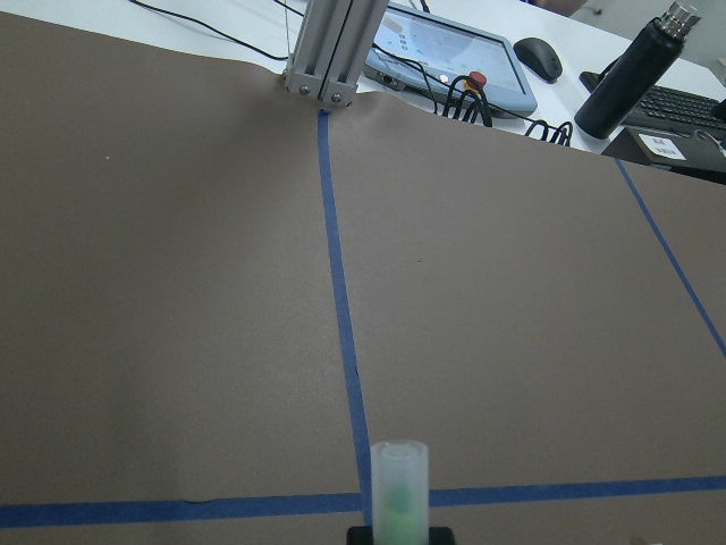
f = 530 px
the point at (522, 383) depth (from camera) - 40.0 centimeters.
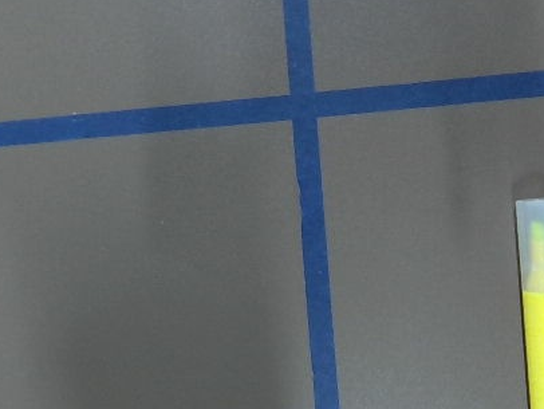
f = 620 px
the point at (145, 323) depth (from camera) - 26.2 centimeters.
